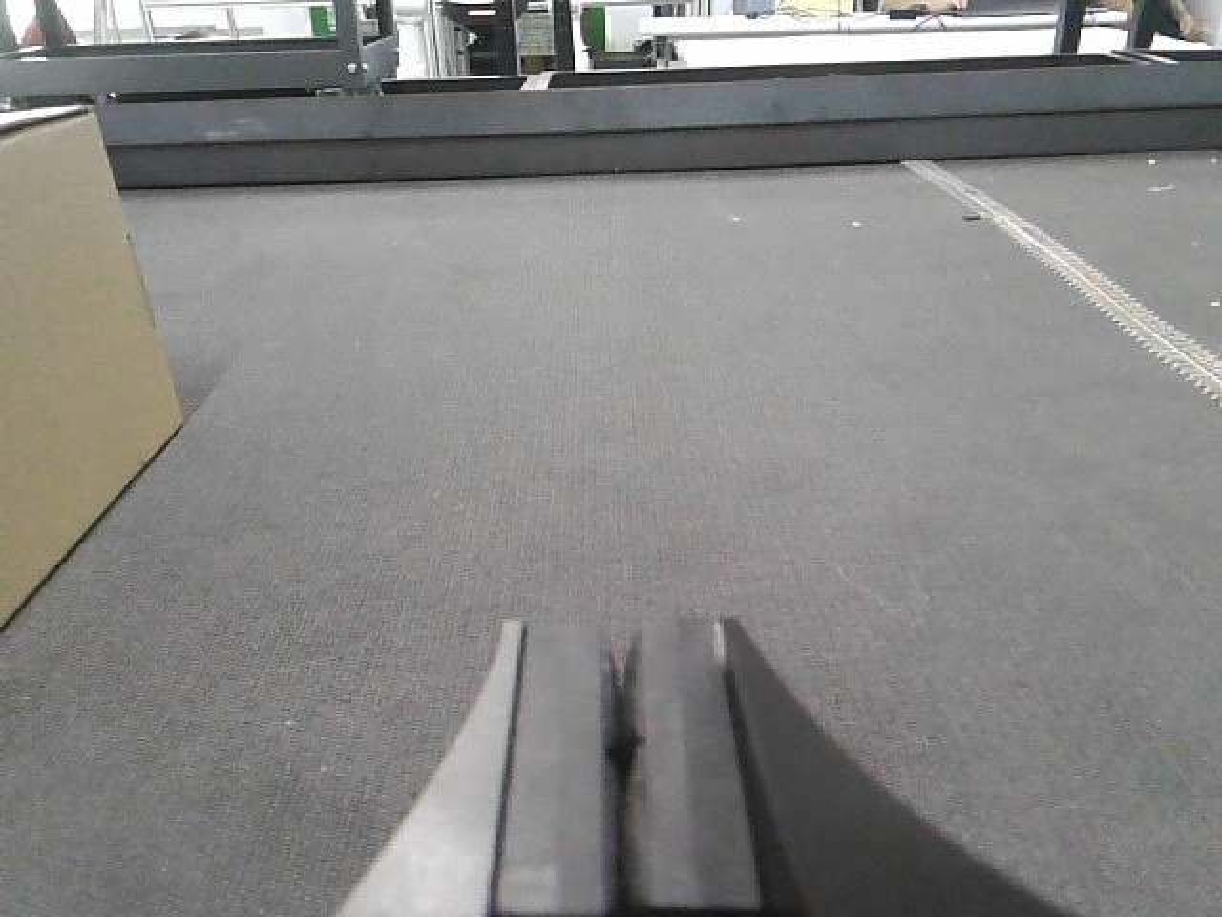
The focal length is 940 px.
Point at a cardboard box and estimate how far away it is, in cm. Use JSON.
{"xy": [67, 365], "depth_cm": 39.8}
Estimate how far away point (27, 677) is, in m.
0.317
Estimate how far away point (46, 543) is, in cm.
37.6
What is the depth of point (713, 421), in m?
0.468
